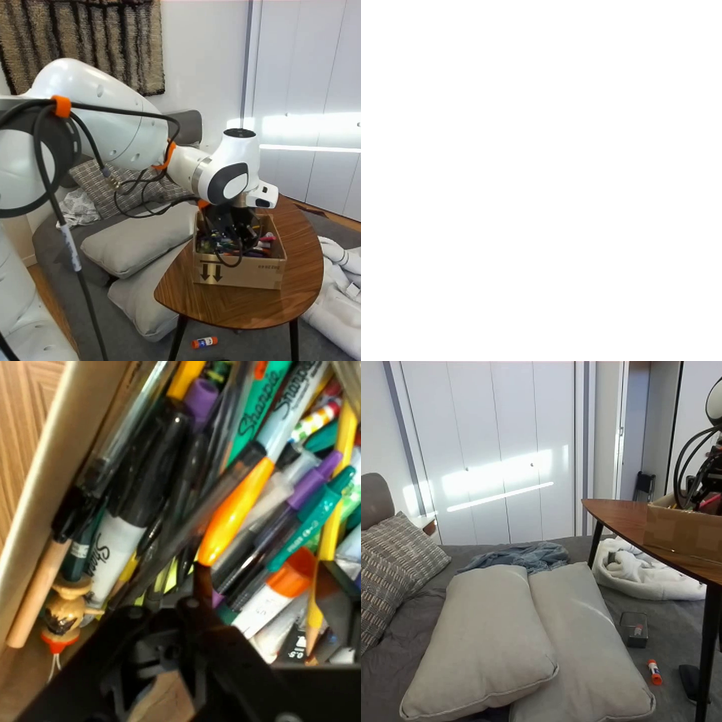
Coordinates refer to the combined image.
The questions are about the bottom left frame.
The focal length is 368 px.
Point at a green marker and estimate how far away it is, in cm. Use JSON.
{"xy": [259, 408], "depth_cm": 14.2}
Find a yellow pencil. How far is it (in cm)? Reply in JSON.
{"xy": [328, 537], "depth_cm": 16.5}
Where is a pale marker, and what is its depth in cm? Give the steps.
Pixel: (288, 410)
Edge pixels: (280, 400), (303, 413)
Span in pixels = √((303 − 280)² + (413 − 400)²) = 26 px
Physical span ≈ 1.1 cm
Distance = focal length × physical span ÷ span in pixels = 368 × 1.1 ÷ 26 = 15.6 cm
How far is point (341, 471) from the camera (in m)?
0.154
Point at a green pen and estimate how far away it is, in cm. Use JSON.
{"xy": [311, 521], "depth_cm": 16.1}
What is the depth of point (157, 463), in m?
0.132
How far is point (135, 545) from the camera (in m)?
0.160
